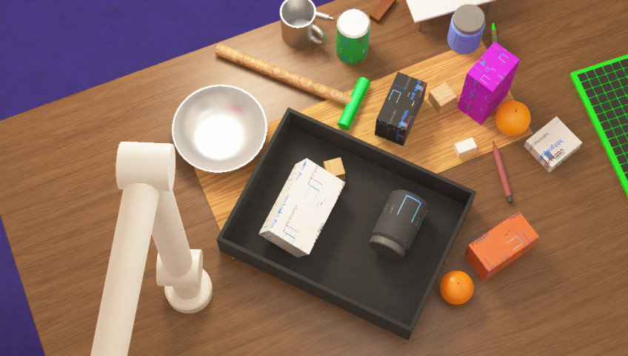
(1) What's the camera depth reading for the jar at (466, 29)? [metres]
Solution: 2.21 m.
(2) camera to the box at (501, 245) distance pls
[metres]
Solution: 2.09 m.
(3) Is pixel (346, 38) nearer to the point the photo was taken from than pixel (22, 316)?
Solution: Yep.
